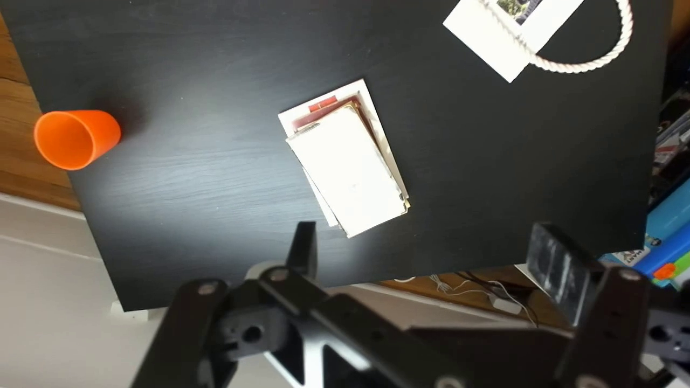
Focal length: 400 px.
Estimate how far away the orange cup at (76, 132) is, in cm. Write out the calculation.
Physical size ~ 8.0 cm
Endpoints: (76, 111), (78, 169)
Apparent size = sqrt((78 - 76)**2 + (169 - 111)**2) = 58 px
Depth = focal length * physical size / apparent size = 400 * 8.0 / 58 = 55.2 cm
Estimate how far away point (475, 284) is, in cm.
134.0
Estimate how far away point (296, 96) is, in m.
0.570
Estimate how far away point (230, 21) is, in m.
0.537
